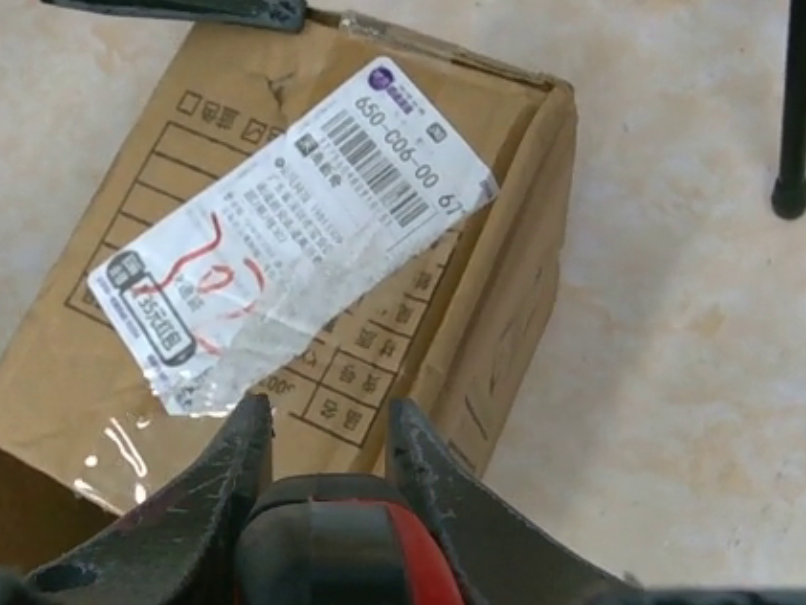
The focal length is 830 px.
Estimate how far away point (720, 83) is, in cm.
48.3
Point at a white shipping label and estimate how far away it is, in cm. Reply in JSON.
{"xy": [219, 291], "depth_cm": 27.3}
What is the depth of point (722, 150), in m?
0.47
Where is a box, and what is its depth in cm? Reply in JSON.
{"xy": [73, 448], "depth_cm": 26.9}
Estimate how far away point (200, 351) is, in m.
0.27
